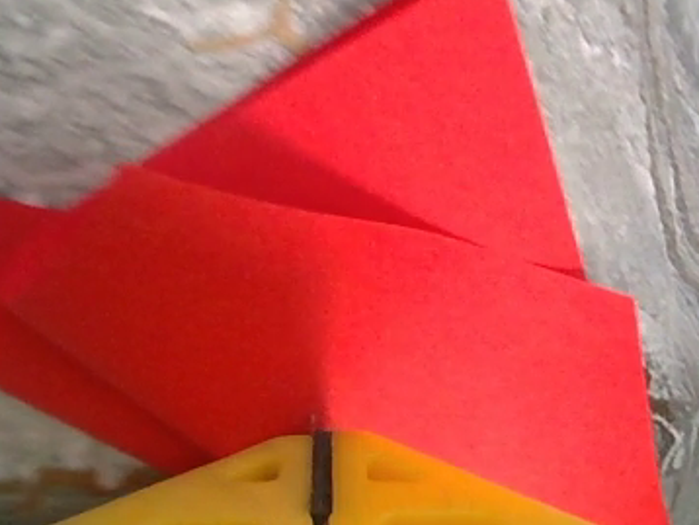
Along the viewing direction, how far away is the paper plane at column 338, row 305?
About 9 centimeters from the camera.
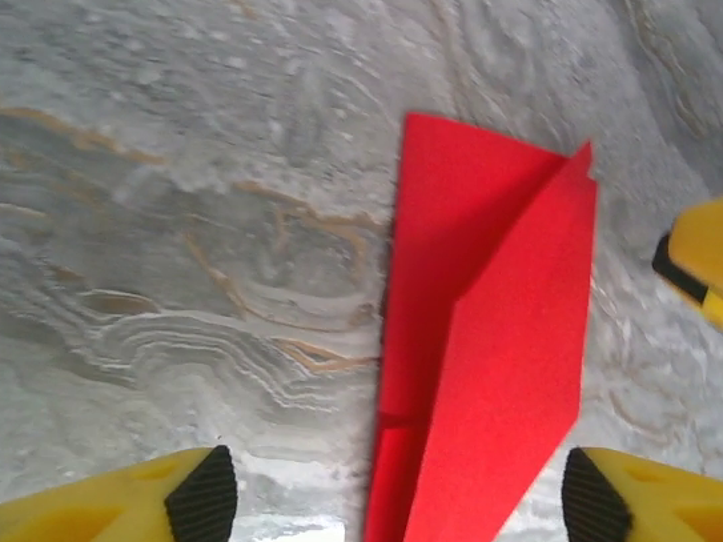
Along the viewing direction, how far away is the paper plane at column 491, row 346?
About 17 centimeters from the camera.
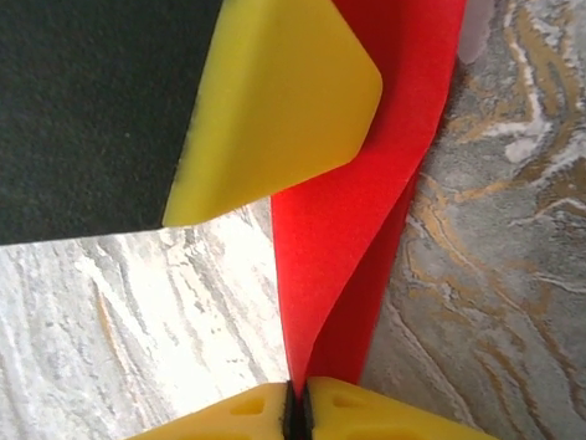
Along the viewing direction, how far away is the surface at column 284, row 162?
About 7 centimeters from the camera.
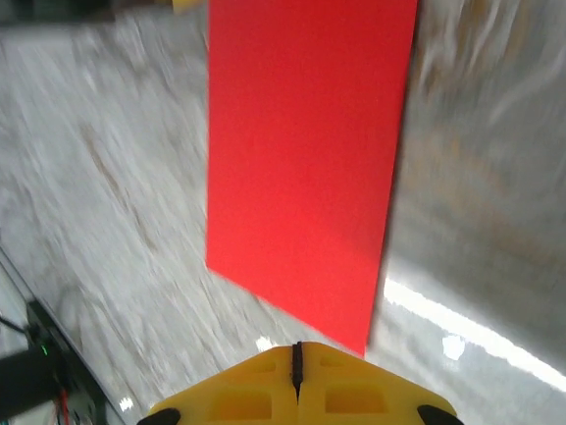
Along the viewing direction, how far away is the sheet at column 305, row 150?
About 14 centimeters from the camera.
